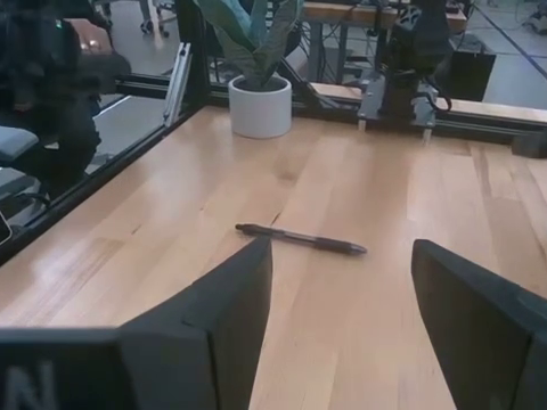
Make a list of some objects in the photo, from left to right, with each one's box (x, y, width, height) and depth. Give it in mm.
green potted plant: [195, 0, 108, 138], 554 mm
white plant pot: [228, 76, 64, 63], 568 mm
black pen: [236, 224, 131, 31], 385 mm

